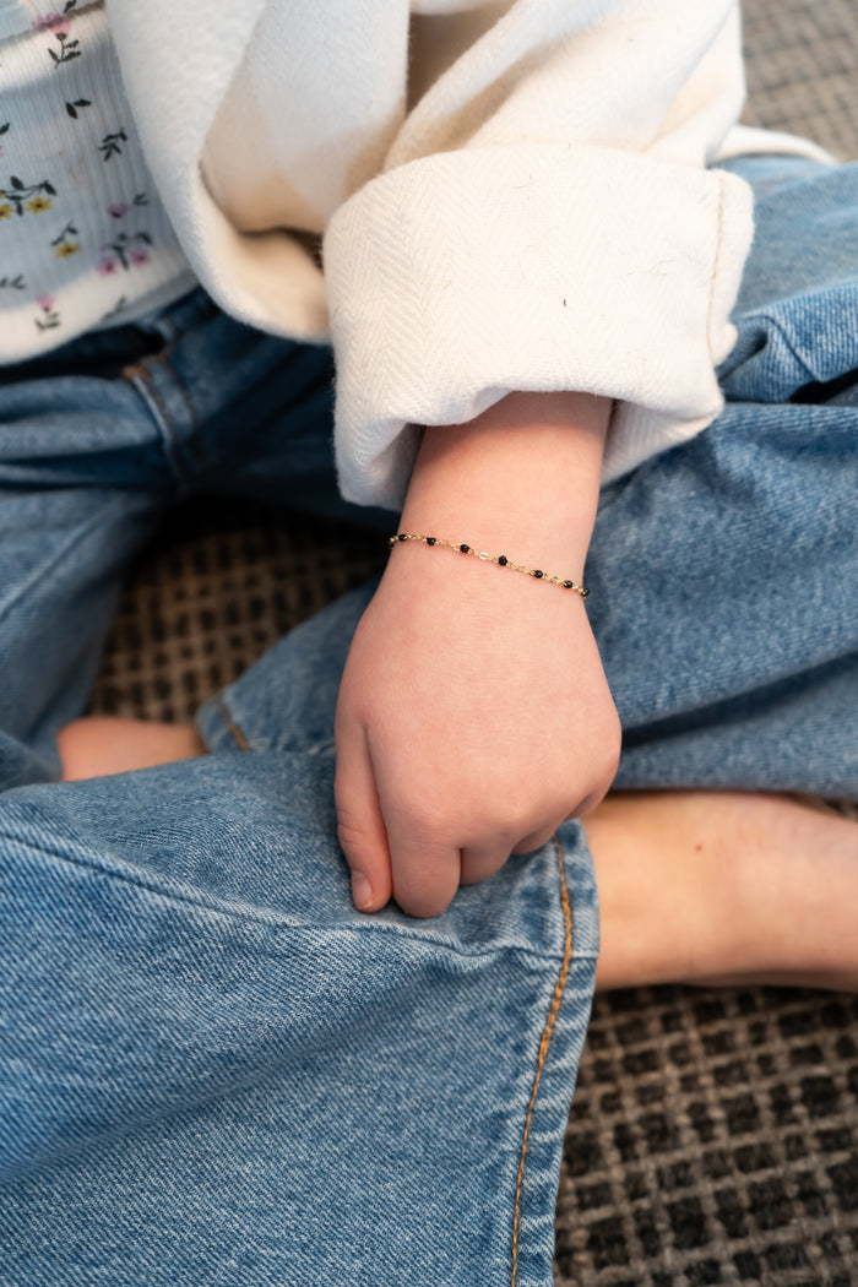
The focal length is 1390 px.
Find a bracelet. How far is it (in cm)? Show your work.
Location: (490, 558)
Opposite edges: (397, 532), (588, 591)
Apparent span = √((588 − 397)² + (591 − 532)²) = 200 px
Physical span ≈ 5.2 cm
Distance from the camera = focal length × physical span / apparent span = 1390 × 5.2 / 200 = 36.1 cm
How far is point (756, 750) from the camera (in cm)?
42.4
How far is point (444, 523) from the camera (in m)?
0.369
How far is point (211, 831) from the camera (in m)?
0.358
